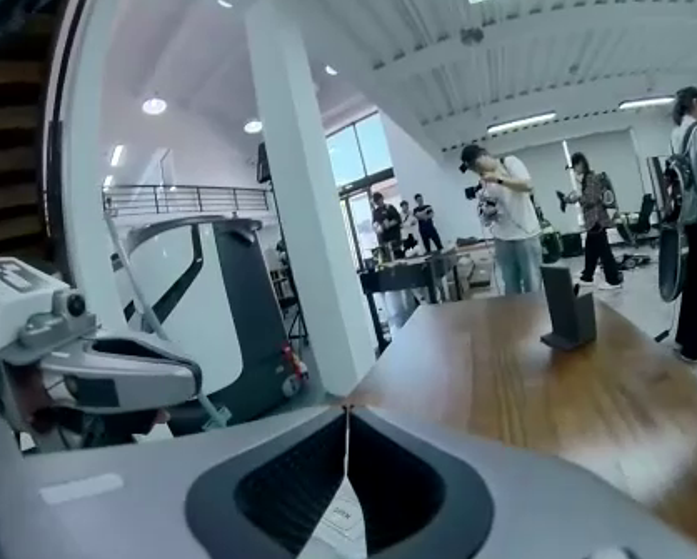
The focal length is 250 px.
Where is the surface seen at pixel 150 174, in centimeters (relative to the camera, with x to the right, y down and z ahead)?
(-509.2, -272.7, 524.2)

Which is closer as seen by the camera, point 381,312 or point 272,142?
point 272,142

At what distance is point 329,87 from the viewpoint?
4794 millimetres

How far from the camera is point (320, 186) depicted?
1117 mm

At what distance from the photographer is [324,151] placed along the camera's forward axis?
3.856 feet

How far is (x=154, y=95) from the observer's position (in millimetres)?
3812

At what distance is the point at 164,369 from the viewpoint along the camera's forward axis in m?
0.13

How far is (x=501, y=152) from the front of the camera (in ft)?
14.60

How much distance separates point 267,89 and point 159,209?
614.6 cm

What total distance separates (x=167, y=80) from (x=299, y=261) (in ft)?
18.36

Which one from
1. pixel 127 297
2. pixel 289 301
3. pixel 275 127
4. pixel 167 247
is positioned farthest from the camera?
pixel 289 301

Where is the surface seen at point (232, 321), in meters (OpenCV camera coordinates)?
(-0.553, 0.198, 1.127)

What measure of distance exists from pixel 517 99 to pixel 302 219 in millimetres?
4329

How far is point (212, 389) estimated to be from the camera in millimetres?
991

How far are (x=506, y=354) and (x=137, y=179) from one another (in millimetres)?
7638

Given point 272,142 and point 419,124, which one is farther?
point 419,124

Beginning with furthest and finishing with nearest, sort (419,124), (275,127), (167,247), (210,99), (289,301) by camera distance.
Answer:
1. (210,99)
2. (419,124)
3. (289,301)
4. (275,127)
5. (167,247)

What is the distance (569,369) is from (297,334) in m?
1.97

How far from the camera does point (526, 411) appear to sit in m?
0.29

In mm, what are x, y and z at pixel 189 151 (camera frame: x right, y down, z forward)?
(-4285, -3473, 5699)

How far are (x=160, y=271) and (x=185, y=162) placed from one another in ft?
21.68

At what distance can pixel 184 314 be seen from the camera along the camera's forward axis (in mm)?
976

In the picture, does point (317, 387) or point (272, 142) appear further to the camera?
point (317, 387)
